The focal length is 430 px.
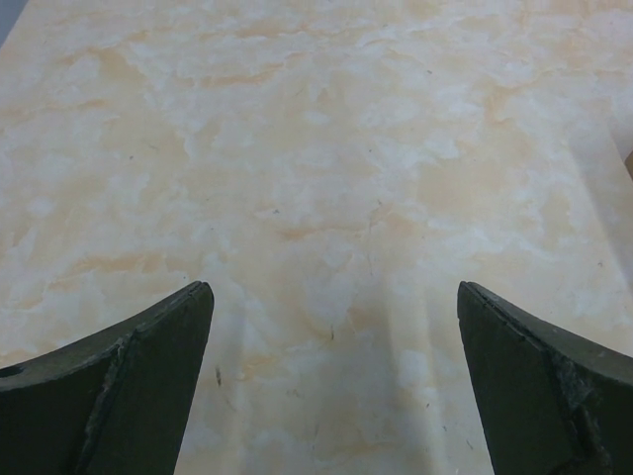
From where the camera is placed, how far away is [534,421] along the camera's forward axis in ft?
0.298

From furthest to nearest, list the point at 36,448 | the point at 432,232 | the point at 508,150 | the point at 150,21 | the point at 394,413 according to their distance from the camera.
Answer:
the point at 150,21 → the point at 508,150 → the point at 432,232 → the point at 394,413 → the point at 36,448

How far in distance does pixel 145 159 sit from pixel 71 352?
204mm

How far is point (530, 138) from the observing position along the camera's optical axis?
24.8 centimetres

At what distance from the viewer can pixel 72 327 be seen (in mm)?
219

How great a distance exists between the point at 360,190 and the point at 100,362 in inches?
7.11

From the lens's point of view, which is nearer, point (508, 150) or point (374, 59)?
point (508, 150)

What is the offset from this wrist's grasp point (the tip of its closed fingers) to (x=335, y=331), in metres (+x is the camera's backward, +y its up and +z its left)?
(-0.055, -0.025, -0.004)

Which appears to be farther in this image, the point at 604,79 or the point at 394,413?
the point at 604,79

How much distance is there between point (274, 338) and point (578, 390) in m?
0.149

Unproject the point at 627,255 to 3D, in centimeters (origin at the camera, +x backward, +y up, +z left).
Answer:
(-20.7, -0.9, -15.6)

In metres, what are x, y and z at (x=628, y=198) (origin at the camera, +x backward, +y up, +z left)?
(-0.222, 0.021, -0.168)

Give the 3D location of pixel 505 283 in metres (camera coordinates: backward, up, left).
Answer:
(-0.207, -0.023, -0.093)

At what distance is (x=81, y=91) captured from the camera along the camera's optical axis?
30.9 centimetres

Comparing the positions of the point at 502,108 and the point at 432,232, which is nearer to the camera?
the point at 432,232

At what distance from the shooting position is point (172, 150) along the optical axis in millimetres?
271

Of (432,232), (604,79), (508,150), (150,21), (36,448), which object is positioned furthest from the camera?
(150,21)

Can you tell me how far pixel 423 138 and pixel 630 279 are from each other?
0.132 metres

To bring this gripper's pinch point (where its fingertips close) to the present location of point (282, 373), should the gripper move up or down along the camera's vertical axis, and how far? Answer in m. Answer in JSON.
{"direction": "down", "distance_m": 0.043}

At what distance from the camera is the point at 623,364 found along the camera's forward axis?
7.8 cm

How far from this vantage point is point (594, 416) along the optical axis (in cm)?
7.0

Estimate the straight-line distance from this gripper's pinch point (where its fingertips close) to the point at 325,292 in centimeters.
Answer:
6.6

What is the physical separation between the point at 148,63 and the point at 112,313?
19.2cm

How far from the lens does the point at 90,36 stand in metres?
0.341

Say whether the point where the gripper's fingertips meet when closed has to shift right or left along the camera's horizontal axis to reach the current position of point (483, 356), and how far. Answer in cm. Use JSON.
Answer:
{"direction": "right", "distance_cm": 4.3}

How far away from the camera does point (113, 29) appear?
0.343 meters

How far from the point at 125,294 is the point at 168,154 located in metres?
0.093
